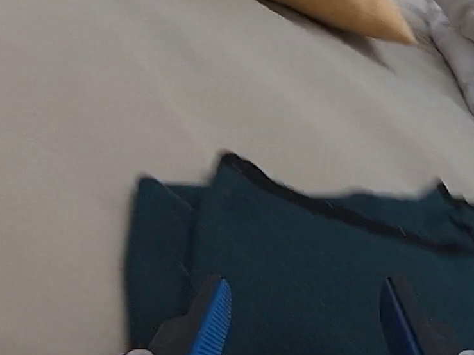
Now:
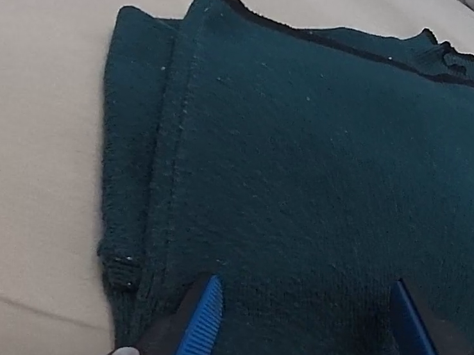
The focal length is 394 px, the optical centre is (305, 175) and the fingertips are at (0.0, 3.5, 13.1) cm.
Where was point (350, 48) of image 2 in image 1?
[364, 219]
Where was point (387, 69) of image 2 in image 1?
[397, 245]
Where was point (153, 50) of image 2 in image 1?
[174, 245]
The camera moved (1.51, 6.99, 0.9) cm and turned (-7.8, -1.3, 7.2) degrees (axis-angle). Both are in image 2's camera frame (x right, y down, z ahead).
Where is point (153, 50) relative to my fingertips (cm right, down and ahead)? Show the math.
Same point in image 1: (174, 245)
Lens distortion: too large to triangulate
Depth ≈ 17.5 cm
Right of the camera ≈ -7.4 cm
Down from the camera ≈ -6.1 cm
Offset = (right, down, depth) − fingertips = (-7.4, -6.1, 17.5) − (0.0, 3.5, 13.1) = (-7.4, -9.6, 4.4) cm
Would the fingertips close on that exact spot? no
